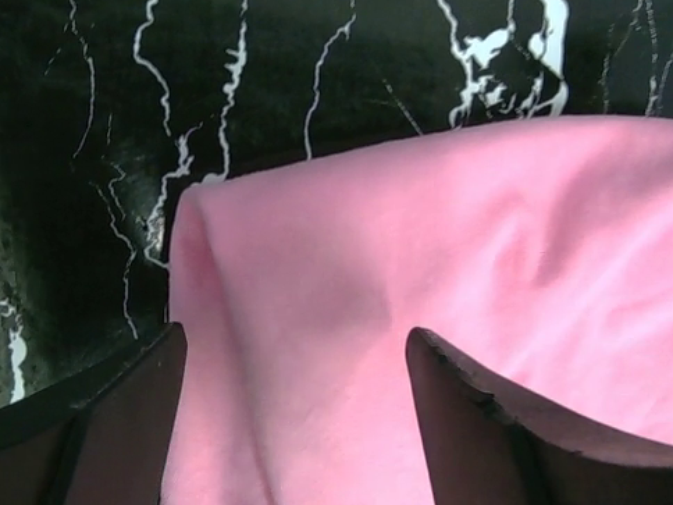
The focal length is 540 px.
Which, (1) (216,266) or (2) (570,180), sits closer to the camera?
(1) (216,266)

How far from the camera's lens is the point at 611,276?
20.1cm

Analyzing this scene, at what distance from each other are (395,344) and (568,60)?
13.2 centimetres

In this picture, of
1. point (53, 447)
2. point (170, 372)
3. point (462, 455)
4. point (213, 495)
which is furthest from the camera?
point (213, 495)

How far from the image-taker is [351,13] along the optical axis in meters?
0.169

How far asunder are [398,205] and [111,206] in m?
0.080

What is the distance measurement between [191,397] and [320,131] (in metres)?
0.090

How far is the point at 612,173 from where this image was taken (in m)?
0.196

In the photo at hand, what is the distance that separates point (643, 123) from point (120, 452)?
0.203m

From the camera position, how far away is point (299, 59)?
6.48 inches

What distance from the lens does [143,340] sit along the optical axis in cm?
12.6

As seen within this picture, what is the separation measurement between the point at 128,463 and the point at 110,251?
0.070 metres

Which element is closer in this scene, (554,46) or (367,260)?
(367,260)

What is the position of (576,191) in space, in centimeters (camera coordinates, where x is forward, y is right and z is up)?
(19.1, 8.2, 2.1)

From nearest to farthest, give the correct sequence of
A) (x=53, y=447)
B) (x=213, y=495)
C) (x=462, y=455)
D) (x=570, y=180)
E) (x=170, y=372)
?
1. (x=53, y=447)
2. (x=462, y=455)
3. (x=170, y=372)
4. (x=213, y=495)
5. (x=570, y=180)

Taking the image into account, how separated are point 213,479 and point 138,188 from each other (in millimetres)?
88

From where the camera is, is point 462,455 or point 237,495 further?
point 237,495

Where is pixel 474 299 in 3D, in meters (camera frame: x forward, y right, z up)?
(0.175, 0.044, -0.015)

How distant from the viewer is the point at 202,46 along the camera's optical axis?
15.1 centimetres

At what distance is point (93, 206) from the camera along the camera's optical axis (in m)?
0.146

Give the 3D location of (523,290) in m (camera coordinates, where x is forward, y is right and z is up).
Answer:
(0.185, 0.062, -0.013)

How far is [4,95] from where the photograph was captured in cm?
13.1

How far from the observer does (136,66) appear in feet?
0.473
